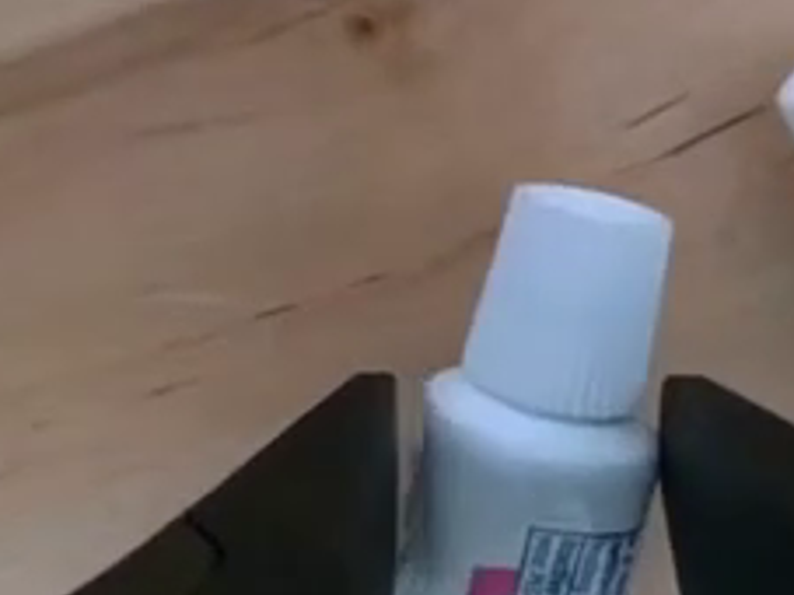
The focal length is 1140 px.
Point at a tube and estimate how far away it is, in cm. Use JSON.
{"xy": [508, 516], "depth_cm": 9.7}
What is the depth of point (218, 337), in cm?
11.6
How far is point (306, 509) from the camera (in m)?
0.077
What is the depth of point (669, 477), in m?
0.101
